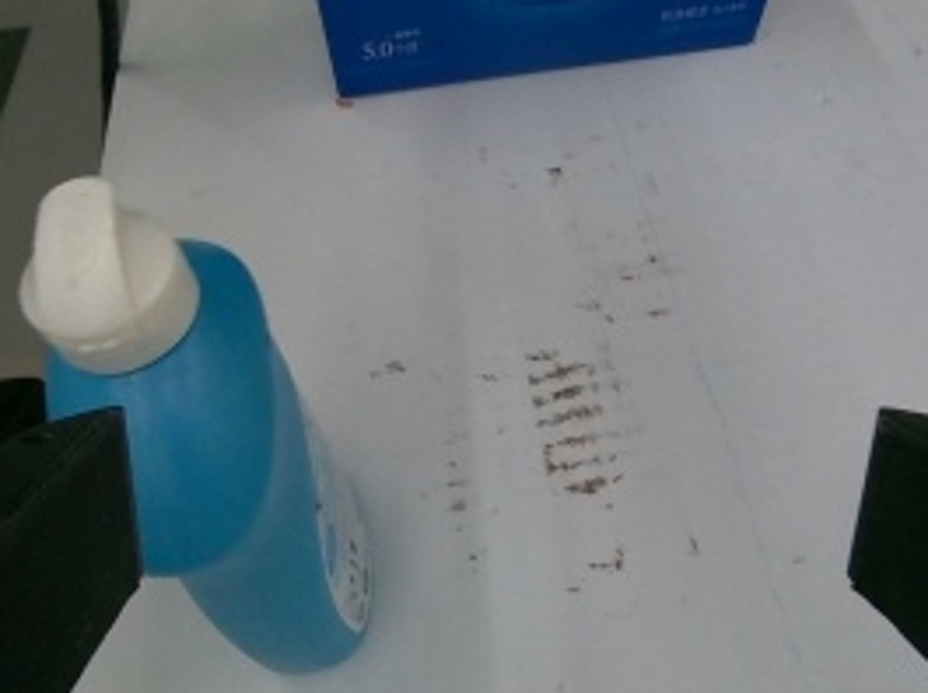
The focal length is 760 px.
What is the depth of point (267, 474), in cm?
18.0
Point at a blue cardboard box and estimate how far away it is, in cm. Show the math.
Pixel: (425, 29)
Edges: (327, 35), (751, 35)
Span in the image = 751 - 327 = 424 px
Physical span ≈ 24.1 cm
Depth = focal length * physical span / span in the image = 760 * 24.1 / 424 = 43.2 cm
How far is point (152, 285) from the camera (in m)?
0.15
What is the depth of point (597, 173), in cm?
40.2
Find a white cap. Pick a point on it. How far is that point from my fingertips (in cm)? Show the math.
Where the fingertips would meet: at (482, 435), depth ≈ 11.2 cm
White cap: at (110, 295), depth ≈ 14.6 cm
Forward = object depth - fingertip depth = 14.6 - 11.2 = 3.4 cm
Right of the fingertips ≈ -6.9 cm
Down from the fingertips ≈ -2.5 cm
Total distance = sqrt(forward^2 + right^2 + down^2) = sqrt(3.4^2 + (-6.9)^2 + (-2.5)^2) = 8.1 cm
